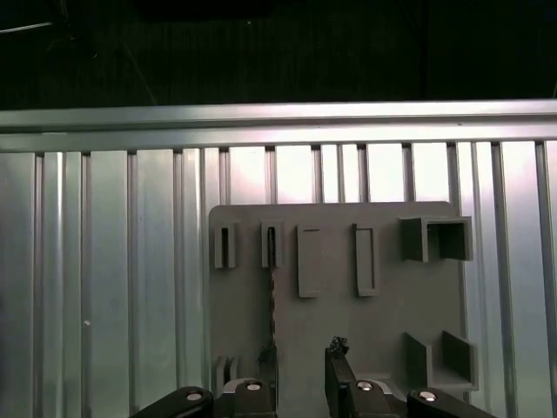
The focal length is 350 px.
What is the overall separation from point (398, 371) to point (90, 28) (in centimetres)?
131.5

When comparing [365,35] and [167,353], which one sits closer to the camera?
[167,353]

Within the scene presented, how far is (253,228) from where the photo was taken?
0.939 feet

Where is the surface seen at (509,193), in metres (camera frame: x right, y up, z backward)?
(0.204, 0.018, -0.300)

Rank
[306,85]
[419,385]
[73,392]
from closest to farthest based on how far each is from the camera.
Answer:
[419,385] → [73,392] → [306,85]

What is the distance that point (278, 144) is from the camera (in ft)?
0.982

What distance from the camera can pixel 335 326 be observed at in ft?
0.932

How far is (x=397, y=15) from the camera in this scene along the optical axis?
3.734ft

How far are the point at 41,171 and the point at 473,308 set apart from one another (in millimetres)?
391

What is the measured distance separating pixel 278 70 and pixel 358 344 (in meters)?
1.016

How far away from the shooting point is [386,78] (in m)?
1.125

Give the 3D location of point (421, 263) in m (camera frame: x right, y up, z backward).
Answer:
(0.122, -0.042, -0.289)

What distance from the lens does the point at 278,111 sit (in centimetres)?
29.8

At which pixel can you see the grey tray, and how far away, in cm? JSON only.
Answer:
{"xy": [383, 305], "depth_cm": 28.6}

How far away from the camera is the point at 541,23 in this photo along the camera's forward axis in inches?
44.99

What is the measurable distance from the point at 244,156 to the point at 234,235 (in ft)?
0.240

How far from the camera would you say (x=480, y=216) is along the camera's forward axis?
29.9 cm

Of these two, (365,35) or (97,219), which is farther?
(365,35)
